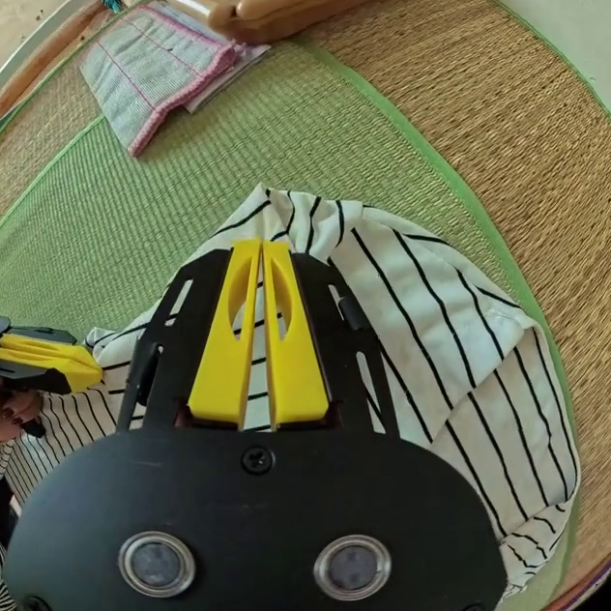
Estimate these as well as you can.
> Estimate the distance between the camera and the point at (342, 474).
It's about 5 cm away.
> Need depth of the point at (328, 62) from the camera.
Roughly 22 cm.
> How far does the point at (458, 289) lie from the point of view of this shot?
That's 21 cm.
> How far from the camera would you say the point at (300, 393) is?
Around 7 cm.
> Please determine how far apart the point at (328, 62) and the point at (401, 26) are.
Roughly 13 cm.
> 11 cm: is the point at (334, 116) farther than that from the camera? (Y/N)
Y
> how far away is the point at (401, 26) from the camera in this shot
The depth is 21 cm.
